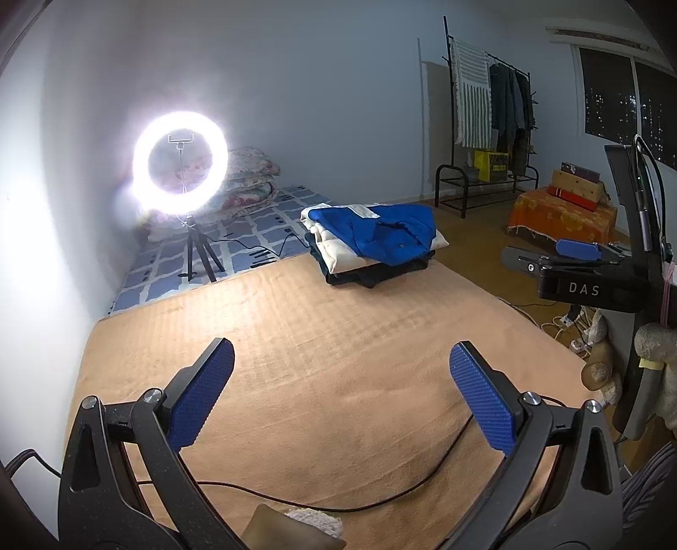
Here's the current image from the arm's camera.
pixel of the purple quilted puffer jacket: Not found
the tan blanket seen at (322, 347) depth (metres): 0.45
